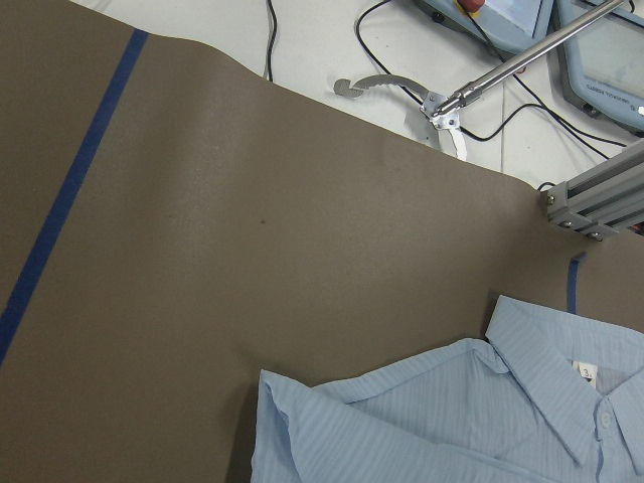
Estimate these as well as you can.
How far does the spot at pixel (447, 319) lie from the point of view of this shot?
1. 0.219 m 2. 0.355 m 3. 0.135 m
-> 2. 0.355 m
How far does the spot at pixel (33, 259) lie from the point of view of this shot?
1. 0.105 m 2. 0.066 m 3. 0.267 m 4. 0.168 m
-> 3. 0.267 m
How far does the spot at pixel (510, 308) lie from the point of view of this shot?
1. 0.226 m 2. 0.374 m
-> 2. 0.374 m
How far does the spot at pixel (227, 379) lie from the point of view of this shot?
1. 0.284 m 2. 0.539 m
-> 1. 0.284 m
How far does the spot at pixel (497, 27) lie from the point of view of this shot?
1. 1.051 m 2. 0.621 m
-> 2. 0.621 m
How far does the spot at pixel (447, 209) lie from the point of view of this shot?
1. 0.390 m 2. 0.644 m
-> 1. 0.390 m
